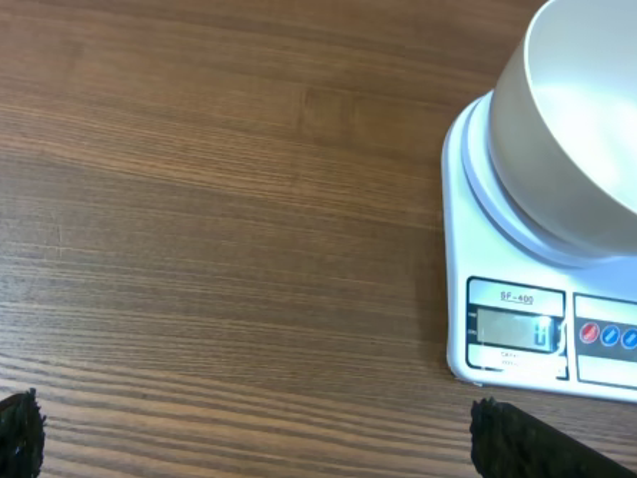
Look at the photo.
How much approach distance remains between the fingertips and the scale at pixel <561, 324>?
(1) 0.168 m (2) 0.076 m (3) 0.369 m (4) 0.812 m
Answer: (1) 0.168 m
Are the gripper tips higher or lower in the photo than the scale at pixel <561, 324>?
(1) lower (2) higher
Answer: (1) lower
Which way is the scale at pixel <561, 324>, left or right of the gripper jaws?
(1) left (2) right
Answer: (2) right
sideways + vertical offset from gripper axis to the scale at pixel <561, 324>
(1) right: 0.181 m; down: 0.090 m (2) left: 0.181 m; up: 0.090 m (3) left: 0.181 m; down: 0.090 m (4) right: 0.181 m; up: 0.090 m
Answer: (1) right: 0.181 m; down: 0.090 m
